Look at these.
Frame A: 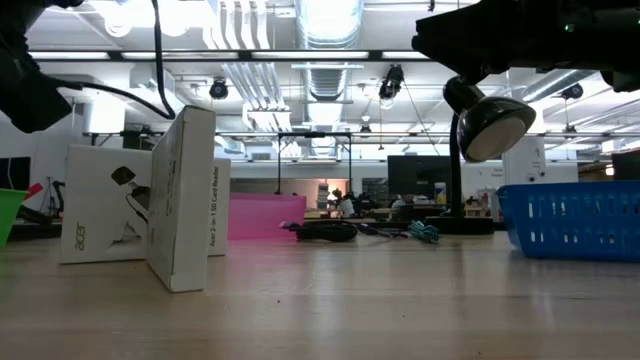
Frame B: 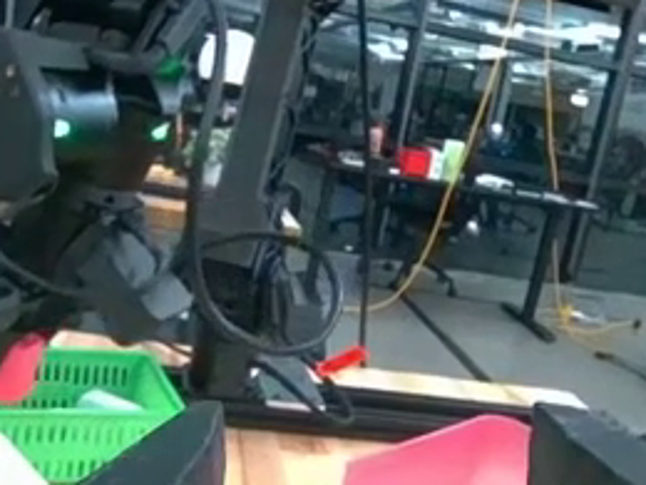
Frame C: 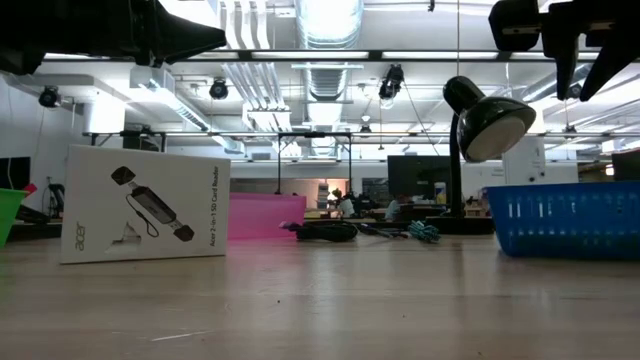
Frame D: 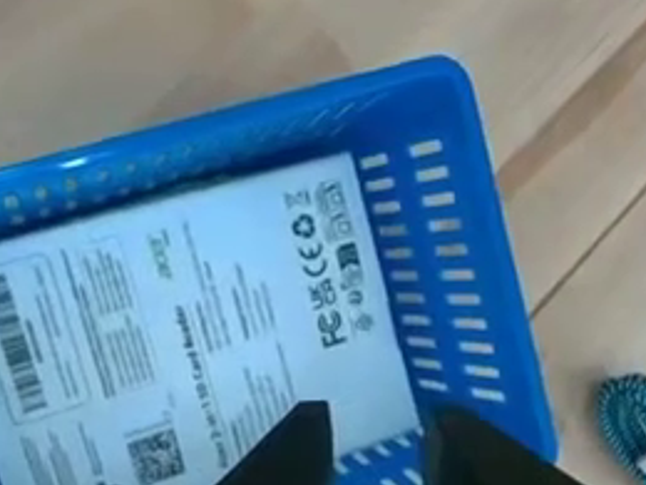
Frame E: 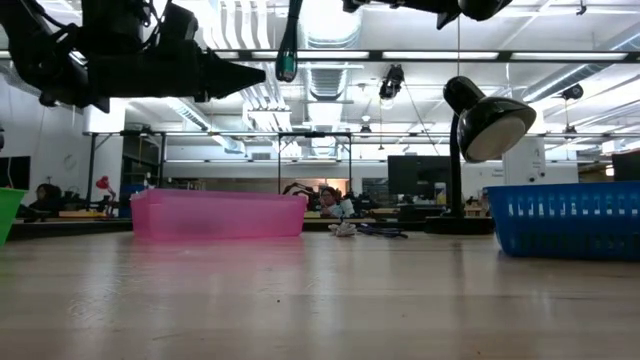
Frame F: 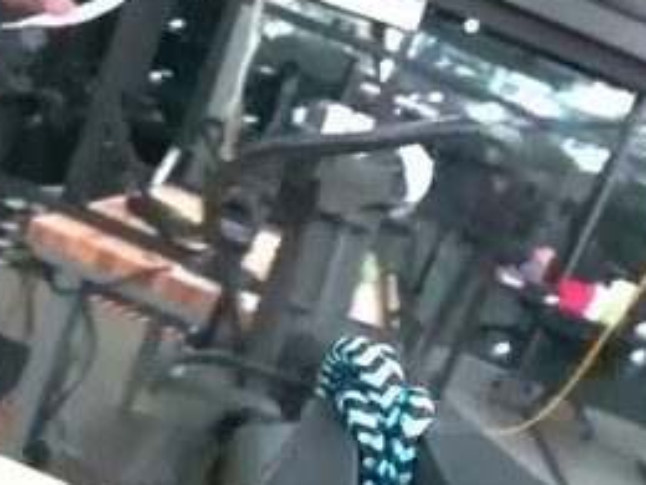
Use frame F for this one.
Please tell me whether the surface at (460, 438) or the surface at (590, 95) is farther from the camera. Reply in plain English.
That's the surface at (590, 95).
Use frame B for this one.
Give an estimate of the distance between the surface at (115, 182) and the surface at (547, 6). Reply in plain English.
Roughly 475 centimetres in a straight line.
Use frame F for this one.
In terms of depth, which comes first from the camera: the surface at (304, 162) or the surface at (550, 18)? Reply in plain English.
The surface at (304, 162).
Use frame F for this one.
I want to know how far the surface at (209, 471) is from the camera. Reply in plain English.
The surface at (209, 471) sits about 38 centimetres away.
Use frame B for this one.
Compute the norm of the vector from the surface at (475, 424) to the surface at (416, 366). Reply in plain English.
Around 287 centimetres, point to point.
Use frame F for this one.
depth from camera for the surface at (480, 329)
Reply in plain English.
Somewhere near 434 centimetres.
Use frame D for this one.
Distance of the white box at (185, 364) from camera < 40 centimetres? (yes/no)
yes
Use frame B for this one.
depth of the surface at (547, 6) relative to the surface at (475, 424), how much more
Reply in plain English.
Roughly 422 centimetres.
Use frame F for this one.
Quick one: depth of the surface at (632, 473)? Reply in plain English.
It's 422 centimetres away.
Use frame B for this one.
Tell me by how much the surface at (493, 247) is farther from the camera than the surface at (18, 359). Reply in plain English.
The surface at (493, 247) is farther by 440 centimetres.
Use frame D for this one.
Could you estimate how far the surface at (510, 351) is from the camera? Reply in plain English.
Roughly 21 centimetres.
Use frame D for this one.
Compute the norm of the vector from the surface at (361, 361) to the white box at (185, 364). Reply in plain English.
About 5 centimetres apart.
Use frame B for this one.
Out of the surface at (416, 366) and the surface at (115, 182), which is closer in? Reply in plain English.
The surface at (115, 182) is closest.
